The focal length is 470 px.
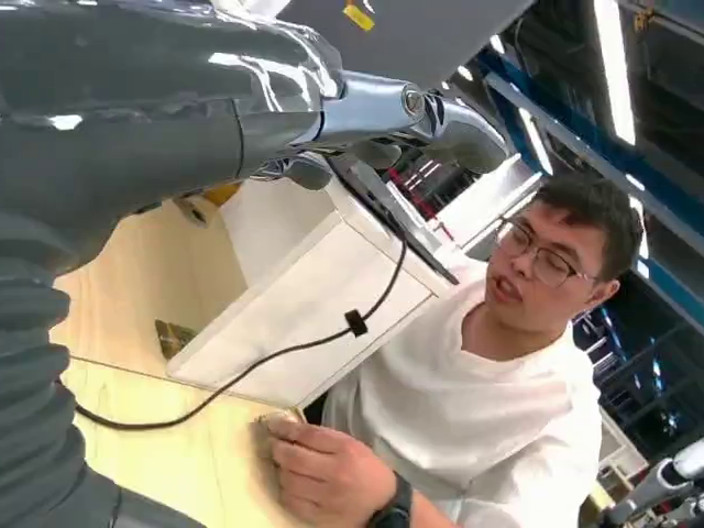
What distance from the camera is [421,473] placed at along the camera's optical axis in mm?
717

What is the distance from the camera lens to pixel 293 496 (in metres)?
0.464

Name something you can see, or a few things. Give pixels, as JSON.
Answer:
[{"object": "card", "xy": [276, 420]}]

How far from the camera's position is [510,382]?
0.697 metres

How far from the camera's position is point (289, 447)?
1.571 feet

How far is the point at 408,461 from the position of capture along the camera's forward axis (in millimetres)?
722

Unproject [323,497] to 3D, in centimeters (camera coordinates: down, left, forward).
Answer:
(22.8, 2.7, 45.9)

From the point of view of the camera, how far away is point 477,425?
70.0cm

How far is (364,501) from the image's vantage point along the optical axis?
465mm

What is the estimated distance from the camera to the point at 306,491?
460mm
